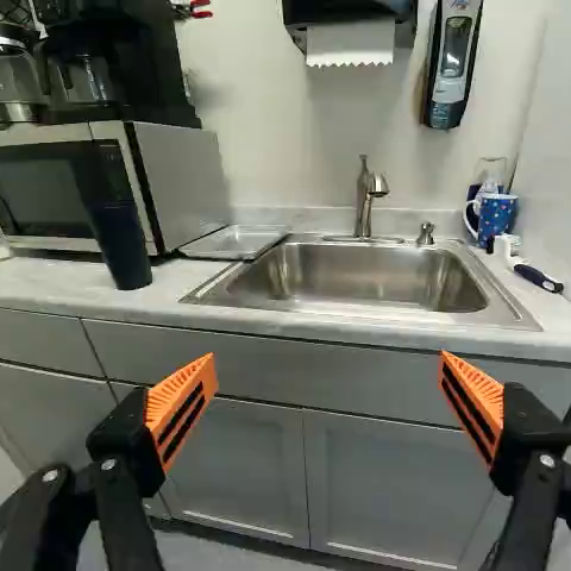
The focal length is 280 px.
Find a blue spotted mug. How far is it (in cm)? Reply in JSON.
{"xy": [495, 208], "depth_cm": 75.4}
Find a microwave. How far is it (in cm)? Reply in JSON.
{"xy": [37, 173], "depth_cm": 65.9}
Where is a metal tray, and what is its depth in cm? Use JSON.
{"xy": [236, 243], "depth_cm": 93.5}
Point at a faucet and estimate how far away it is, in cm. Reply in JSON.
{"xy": [378, 183], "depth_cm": 66.6}
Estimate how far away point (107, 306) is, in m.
0.54
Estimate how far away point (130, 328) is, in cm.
55.0
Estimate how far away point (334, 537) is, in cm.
77.2
